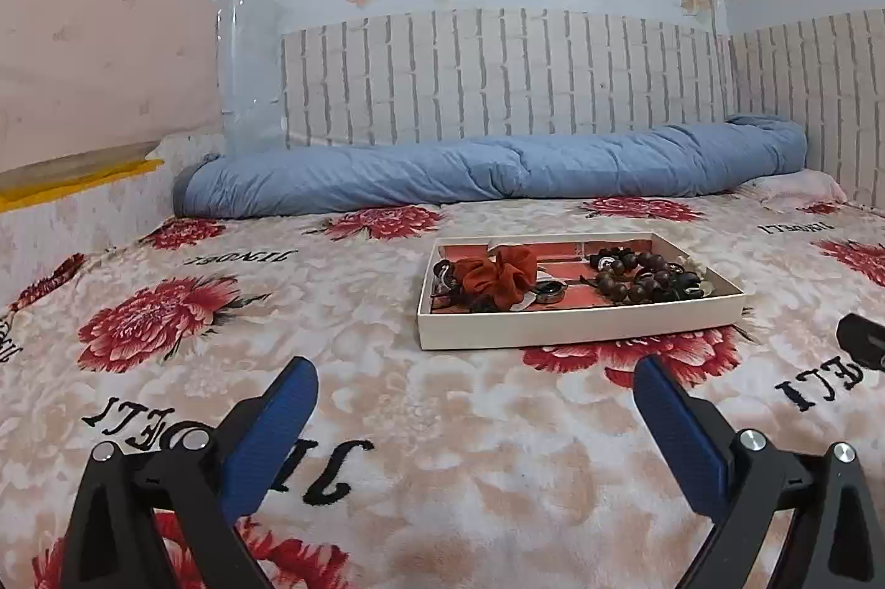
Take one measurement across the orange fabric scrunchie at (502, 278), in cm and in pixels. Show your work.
Actual span ~ 7.3 cm
Opposite edges: (464, 291), (536, 268)
Span in pixels = sqrt((536 - 464)**2 + (291 - 268)**2) = 76 px
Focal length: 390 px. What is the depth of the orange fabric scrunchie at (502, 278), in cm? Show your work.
Distance = focal length * actual span / span in pixels = 390 * 7.3 / 76 = 37.5 cm
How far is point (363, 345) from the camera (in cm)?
33.2
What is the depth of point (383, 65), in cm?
122.4
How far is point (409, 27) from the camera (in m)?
1.184
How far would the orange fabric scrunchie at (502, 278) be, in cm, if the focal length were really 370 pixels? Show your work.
Distance = focal length * actual span / span in pixels = 370 * 7.3 / 76 = 35.5 cm
